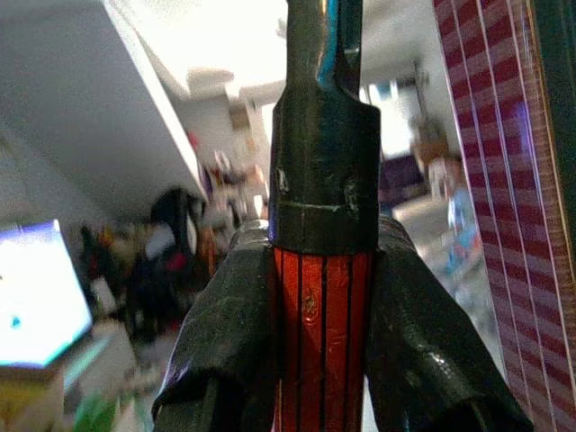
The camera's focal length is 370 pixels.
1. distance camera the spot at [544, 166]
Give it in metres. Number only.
0.454
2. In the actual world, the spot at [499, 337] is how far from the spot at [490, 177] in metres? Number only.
0.295
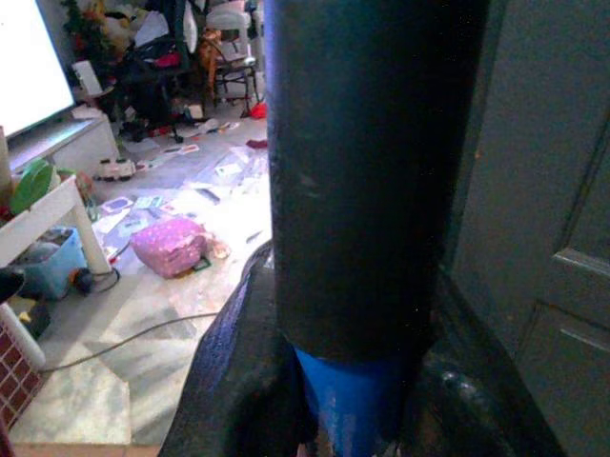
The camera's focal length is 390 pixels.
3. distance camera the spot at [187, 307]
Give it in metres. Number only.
1.231
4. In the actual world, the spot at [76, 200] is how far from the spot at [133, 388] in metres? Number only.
0.637
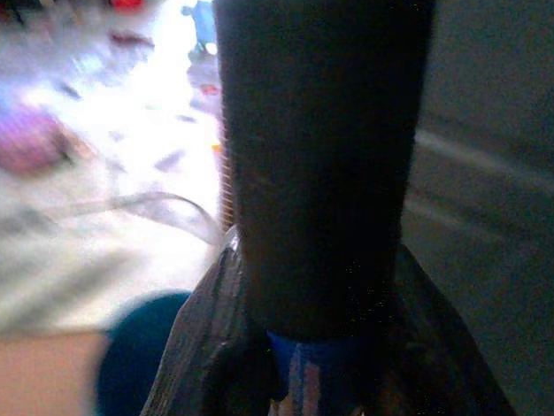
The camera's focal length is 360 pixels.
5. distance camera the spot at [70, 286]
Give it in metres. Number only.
0.914
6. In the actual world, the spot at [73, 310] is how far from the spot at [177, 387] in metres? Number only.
0.981
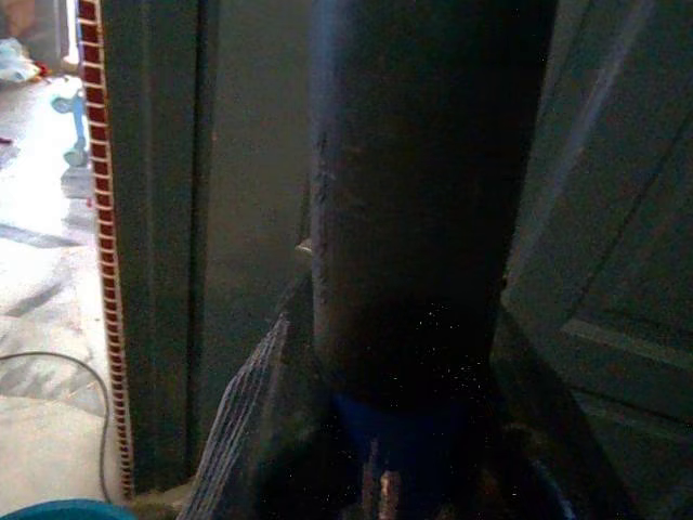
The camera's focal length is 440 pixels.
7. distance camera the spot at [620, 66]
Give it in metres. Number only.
0.373
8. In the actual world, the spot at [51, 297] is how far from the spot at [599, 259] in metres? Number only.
1.245
